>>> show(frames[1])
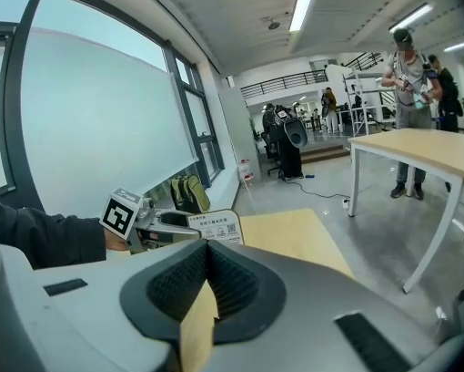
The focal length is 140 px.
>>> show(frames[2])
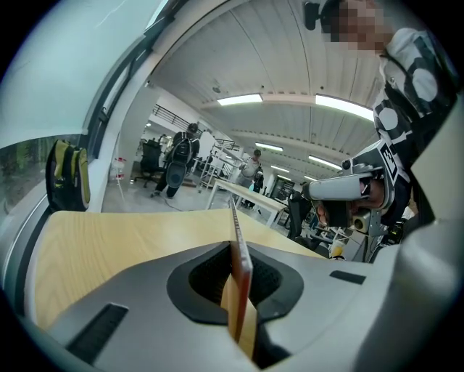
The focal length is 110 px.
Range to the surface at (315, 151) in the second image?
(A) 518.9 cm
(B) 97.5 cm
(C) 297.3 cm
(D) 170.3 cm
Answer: C
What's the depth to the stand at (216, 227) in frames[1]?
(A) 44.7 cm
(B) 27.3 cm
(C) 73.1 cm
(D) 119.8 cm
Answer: B
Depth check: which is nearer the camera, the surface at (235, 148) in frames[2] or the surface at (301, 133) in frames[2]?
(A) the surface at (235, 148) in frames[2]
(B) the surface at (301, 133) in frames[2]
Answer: B
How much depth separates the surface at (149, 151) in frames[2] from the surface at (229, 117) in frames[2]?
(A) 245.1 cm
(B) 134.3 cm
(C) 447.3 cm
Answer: B
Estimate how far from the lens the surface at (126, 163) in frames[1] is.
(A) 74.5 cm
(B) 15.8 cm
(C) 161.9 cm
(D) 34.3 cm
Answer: A
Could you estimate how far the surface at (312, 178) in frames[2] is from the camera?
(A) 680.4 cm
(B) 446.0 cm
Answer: B
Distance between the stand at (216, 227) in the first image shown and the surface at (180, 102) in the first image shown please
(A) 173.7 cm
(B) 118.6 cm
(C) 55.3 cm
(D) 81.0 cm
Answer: A
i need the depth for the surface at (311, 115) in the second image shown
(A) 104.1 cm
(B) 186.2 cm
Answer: B
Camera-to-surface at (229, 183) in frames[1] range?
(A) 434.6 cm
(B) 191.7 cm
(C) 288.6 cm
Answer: B
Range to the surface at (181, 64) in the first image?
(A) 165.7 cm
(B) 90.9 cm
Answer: A
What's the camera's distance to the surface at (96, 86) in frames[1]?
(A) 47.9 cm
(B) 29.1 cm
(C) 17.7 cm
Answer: A
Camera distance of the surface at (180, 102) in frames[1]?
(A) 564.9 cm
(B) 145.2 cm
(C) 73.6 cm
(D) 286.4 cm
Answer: B
